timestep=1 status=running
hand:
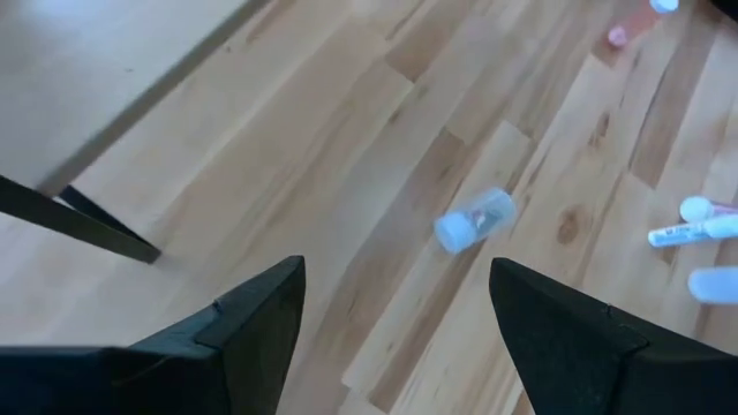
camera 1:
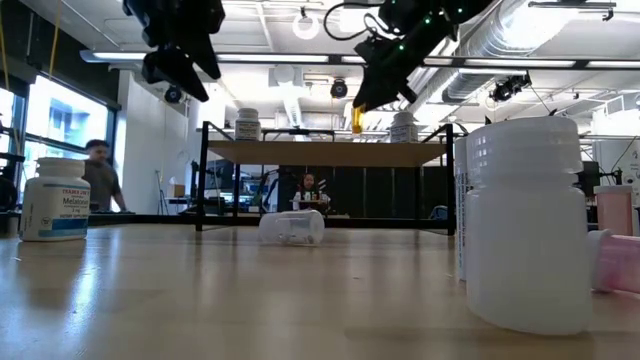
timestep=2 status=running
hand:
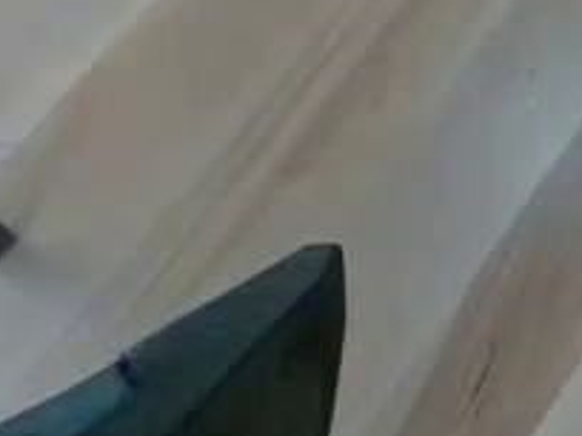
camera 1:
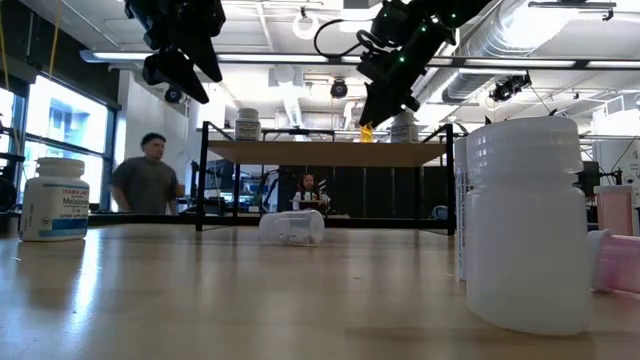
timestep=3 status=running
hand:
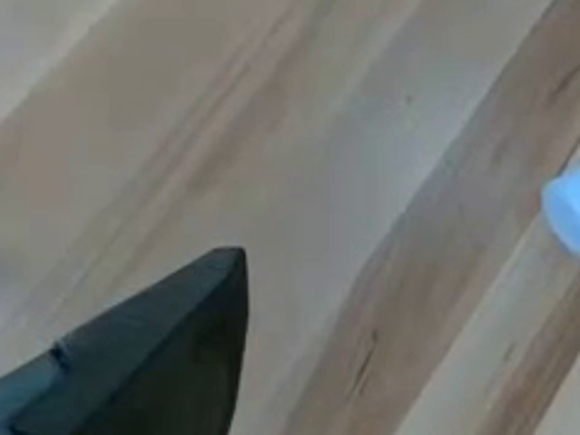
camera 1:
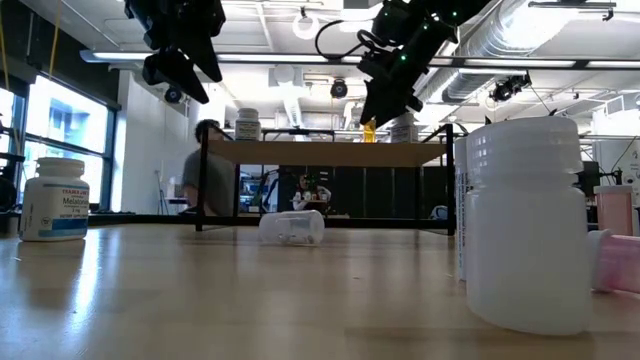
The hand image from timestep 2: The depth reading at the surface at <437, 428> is 28.9 cm.
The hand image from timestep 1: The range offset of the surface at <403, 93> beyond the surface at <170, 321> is 8.6 cm.
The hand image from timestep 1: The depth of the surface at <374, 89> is 34.1 cm.
